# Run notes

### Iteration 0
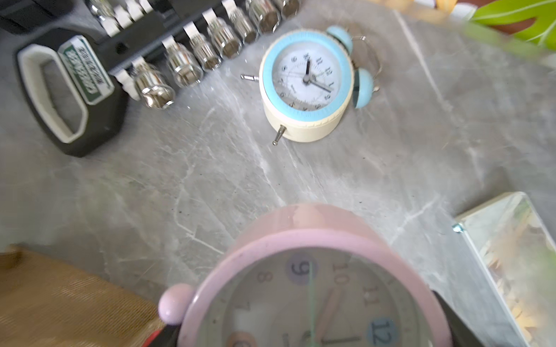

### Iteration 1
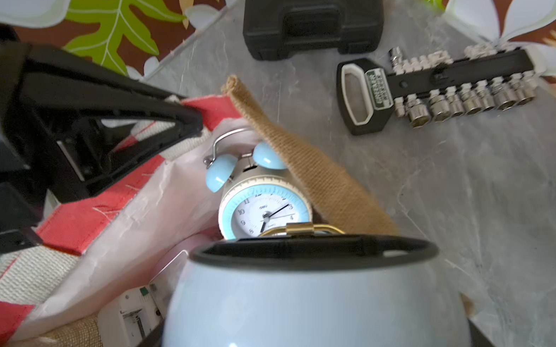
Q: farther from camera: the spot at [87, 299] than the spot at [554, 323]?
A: no
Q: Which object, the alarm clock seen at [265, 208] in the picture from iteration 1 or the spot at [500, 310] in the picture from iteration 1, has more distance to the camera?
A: The spot at [500, 310] in the picture from iteration 1 is farther.
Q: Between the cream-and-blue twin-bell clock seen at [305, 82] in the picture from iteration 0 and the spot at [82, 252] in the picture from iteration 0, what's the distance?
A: Just about 271 mm.
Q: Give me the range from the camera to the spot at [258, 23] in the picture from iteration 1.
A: Looks like 397 mm.
